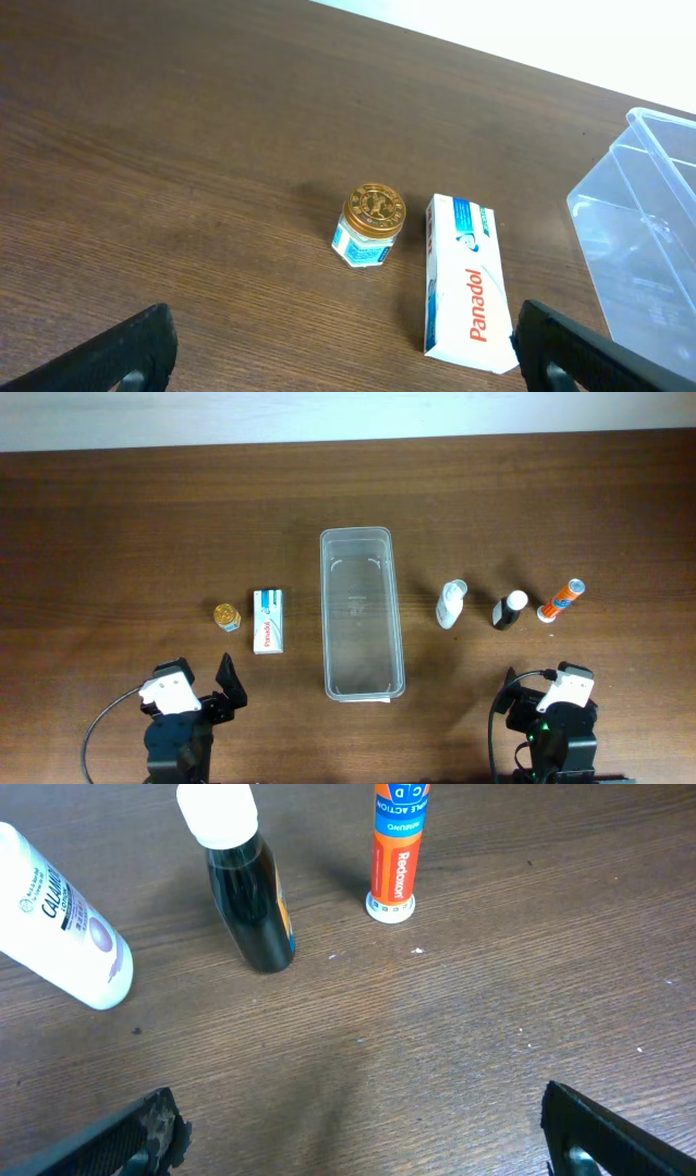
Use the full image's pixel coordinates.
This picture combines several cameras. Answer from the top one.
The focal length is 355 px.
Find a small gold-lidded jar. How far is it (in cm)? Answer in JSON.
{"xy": [370, 225], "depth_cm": 21.7}
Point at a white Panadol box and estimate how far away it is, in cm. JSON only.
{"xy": [466, 283], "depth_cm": 23.0}
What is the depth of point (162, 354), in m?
0.089
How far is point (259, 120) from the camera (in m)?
0.338
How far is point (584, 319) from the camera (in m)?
0.265
